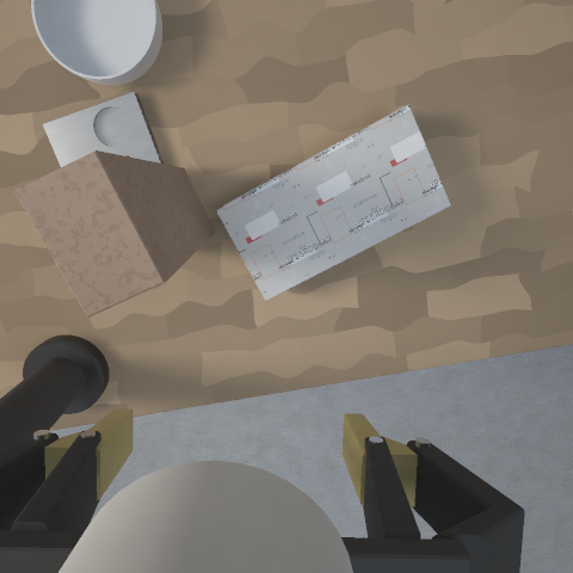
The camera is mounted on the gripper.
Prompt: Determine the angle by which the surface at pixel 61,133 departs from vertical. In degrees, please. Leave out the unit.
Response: 90

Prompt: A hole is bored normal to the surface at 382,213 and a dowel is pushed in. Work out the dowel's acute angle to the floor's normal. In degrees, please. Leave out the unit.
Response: 0

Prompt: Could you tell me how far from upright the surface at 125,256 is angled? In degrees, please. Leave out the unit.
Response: 90

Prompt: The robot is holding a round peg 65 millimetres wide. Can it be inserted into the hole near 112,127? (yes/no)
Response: No

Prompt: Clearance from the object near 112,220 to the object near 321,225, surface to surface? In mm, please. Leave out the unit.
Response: 17

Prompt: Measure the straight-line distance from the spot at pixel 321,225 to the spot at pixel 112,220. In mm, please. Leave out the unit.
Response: 227

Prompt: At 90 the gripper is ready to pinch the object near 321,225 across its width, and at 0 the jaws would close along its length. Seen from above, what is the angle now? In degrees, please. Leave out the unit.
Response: 29

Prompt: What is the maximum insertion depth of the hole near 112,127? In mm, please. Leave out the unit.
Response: 5

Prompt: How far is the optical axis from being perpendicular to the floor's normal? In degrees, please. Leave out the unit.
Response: 76

